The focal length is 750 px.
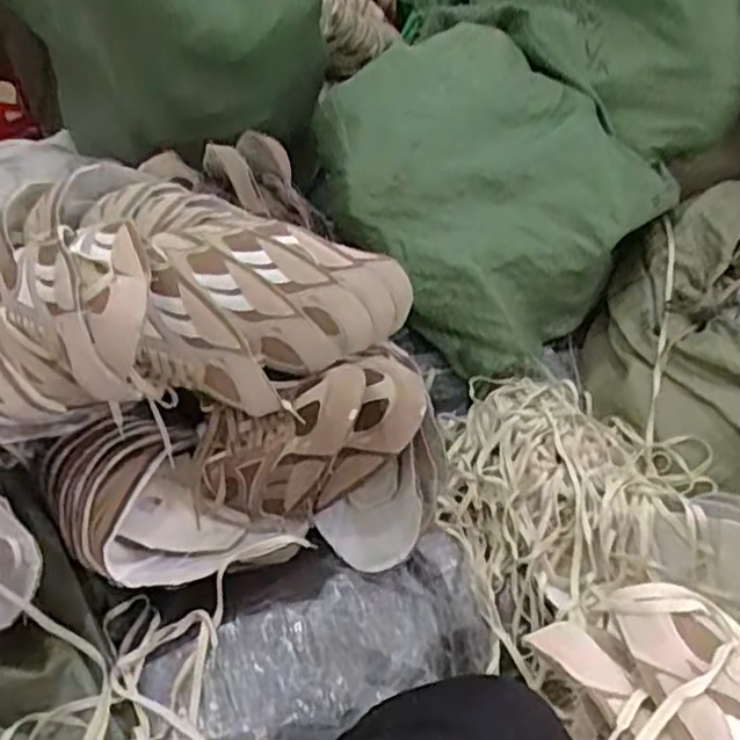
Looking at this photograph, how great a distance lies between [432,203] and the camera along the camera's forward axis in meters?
1.05

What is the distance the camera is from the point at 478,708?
389 millimetres

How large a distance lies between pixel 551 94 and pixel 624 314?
0.34 m

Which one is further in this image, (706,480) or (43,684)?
(706,480)

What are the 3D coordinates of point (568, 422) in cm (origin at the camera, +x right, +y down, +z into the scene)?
(24.9, 6.6, 93.8)

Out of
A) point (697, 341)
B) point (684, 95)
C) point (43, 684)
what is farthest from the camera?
point (684, 95)

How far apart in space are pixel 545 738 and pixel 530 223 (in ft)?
2.62

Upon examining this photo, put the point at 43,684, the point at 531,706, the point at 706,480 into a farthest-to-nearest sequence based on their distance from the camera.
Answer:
the point at 706,480, the point at 43,684, the point at 531,706

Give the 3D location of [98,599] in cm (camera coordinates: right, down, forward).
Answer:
(-29.4, 24.8, 81.2)

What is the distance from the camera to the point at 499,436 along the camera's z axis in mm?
917

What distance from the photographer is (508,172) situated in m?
1.07

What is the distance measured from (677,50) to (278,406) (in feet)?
3.24

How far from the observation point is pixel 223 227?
2.554 feet

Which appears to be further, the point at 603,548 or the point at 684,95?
the point at 684,95

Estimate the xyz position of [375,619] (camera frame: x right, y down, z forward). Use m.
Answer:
(0.005, 0.243, 0.731)

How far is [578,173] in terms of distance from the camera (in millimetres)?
1092

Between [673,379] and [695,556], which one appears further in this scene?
[673,379]

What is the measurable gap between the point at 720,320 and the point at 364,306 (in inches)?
22.53

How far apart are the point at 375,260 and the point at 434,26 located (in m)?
0.66

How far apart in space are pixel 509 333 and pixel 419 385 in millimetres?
325

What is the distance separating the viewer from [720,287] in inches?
44.86

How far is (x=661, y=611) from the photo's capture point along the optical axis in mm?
489

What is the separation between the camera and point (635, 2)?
4.119 feet
